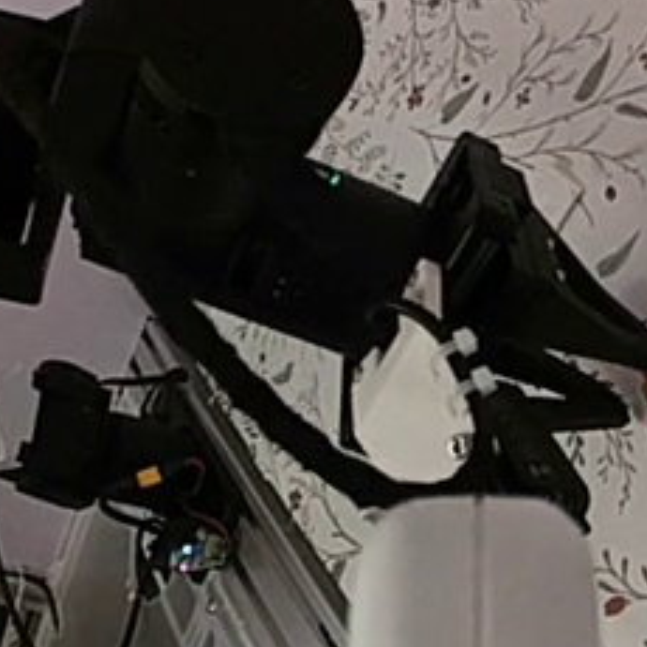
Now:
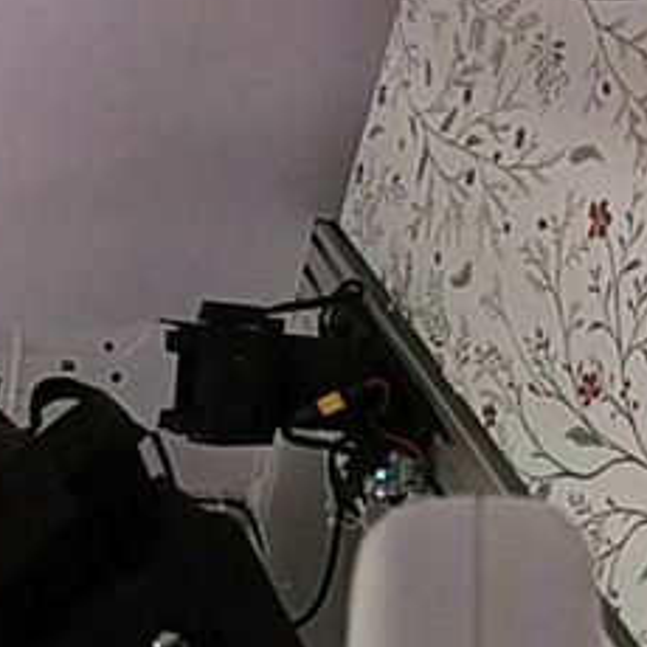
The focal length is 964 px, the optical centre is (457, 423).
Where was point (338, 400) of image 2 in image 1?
[156, 475]
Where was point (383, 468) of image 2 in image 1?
[190, 544]
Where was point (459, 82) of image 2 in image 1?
hidden
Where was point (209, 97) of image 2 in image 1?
hidden
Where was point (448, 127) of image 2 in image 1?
hidden
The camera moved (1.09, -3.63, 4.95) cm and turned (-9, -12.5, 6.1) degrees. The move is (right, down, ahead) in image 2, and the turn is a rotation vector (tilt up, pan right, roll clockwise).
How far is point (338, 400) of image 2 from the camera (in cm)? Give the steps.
Same point in image 1: (156, 475)
Lens distortion: too large to triangulate
Depth ~ 57.9 cm
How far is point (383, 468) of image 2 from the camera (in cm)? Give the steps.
Same point in image 1: (190, 544)
Lens distortion: too large to triangulate
Depth ~ 60.0 cm
